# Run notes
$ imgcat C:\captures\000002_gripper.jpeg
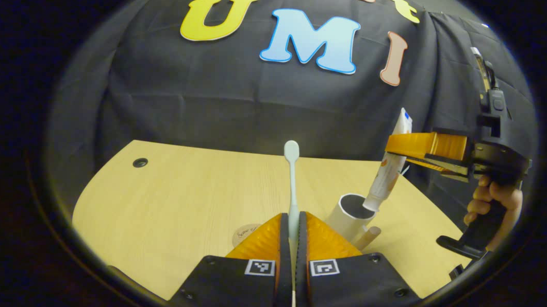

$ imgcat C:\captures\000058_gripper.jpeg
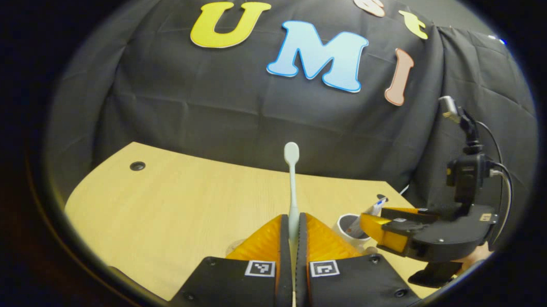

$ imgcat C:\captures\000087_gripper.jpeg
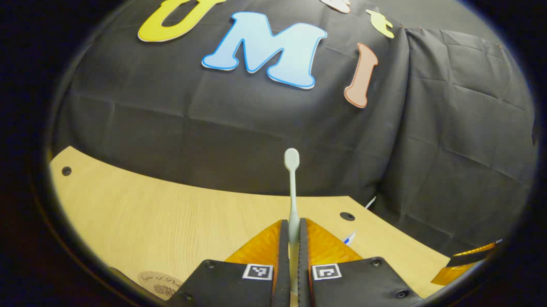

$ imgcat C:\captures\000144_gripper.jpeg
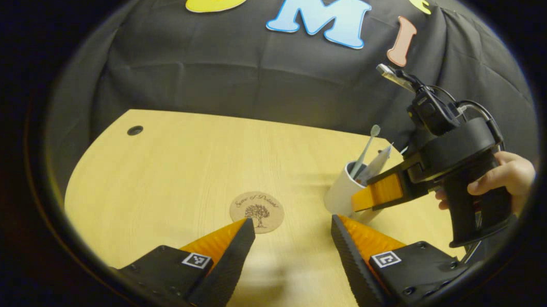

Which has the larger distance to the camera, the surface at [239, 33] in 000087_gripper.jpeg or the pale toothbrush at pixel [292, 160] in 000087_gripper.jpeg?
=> surface at [239, 33] in 000087_gripper.jpeg
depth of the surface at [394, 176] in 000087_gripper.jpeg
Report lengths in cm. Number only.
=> 67.1
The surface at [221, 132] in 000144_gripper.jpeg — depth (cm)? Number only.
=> 49.8
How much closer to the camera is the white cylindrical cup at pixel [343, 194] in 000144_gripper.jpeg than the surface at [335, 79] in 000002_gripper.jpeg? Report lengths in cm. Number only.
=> 36.1
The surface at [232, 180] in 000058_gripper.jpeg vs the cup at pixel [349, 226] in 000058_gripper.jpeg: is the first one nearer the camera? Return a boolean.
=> false
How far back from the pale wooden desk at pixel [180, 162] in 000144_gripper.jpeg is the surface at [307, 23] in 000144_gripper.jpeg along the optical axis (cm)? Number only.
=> 11.6
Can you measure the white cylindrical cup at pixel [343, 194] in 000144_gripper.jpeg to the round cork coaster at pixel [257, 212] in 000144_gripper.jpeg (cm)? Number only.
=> 16.3
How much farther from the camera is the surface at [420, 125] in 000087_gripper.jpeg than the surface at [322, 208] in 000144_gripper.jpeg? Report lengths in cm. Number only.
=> 24.1
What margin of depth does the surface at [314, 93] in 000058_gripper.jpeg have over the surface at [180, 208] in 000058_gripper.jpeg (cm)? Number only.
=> 31.7
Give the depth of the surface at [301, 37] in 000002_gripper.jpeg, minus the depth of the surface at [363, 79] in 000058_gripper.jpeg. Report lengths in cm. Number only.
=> -8.1
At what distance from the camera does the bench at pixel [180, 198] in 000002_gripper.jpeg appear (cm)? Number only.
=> 34.9
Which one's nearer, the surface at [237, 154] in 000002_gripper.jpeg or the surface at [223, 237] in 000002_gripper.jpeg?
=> surface at [223, 237] in 000002_gripper.jpeg
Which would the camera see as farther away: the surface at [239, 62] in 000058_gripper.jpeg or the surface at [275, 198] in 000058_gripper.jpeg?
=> surface at [239, 62] in 000058_gripper.jpeg
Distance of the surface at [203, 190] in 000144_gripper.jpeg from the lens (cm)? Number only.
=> 29.5
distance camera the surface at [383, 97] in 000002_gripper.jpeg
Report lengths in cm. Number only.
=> 62.5
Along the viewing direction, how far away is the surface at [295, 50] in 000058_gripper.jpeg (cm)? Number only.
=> 56.8
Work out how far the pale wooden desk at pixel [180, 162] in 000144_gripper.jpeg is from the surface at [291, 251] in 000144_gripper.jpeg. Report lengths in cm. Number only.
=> 31.3
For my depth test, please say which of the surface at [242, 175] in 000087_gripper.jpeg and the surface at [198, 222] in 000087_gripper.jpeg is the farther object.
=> surface at [242, 175] in 000087_gripper.jpeg
